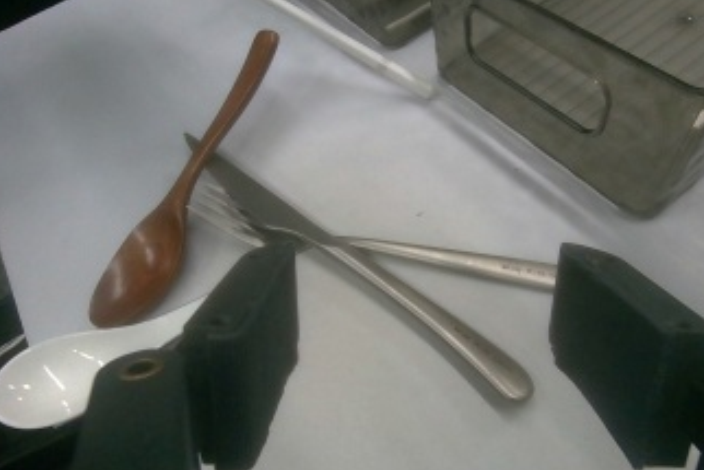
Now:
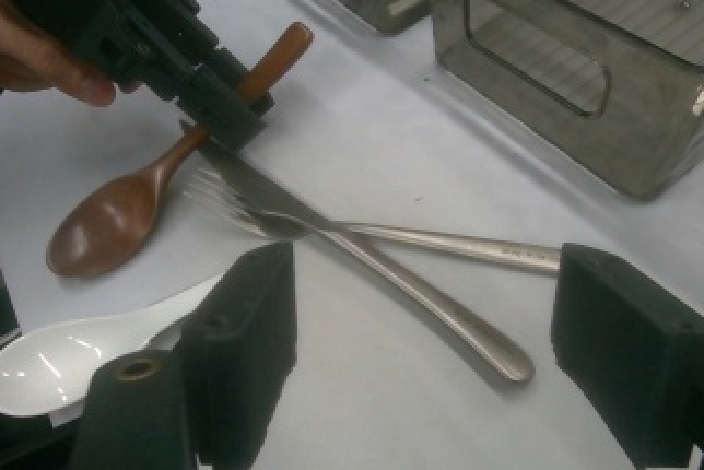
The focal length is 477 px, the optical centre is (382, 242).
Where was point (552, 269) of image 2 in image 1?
[551, 285]
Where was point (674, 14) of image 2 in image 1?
[677, 28]
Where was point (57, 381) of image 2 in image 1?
[62, 394]
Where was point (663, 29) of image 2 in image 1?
[666, 43]
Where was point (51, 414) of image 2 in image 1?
[55, 426]
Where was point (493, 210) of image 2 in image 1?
[493, 226]
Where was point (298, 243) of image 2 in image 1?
[300, 257]
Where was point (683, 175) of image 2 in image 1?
[684, 192]
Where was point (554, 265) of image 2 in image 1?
[554, 281]
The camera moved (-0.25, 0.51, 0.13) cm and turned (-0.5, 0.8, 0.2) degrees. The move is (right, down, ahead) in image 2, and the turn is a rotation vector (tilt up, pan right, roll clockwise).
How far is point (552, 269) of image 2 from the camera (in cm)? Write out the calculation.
Same point in image 1: (551, 285)
Lens distortion: small
With the camera's turn undone = (551, 285) rotated by (0.5, -0.8, -0.2) degrees = (544, 280)
Shift in y = 280 - 269 = 11 px
Pixels from centre = 280 - 242 = 38 px
Depth = (focal length * move down - pixels from centre * move ahead) / shift = (477 * 0.51 - 38 * 0.13) / 11 = (243.27 - 4.94) / 11 = 238.33 / 11 = 21.7 cm
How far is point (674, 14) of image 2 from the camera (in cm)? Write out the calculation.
Same point in image 1: (677, 28)
Lens distortion: small
With the camera's turn undone = (677, 28) rotated by (0.5, -0.8, -0.2) degrees = (668, 24)
Shift in y = 24 - 14 = 10 px
Pixels from centre = 24 - 242 = -218 px
Depth = (focal length * move down - pixels from centre * move ahead) / shift = (477 * 0.51 - (-218) * 0.13) / 10 = (243.27 - (-28.34)) / 10 = 271.61 / 10 = 27.2 cm
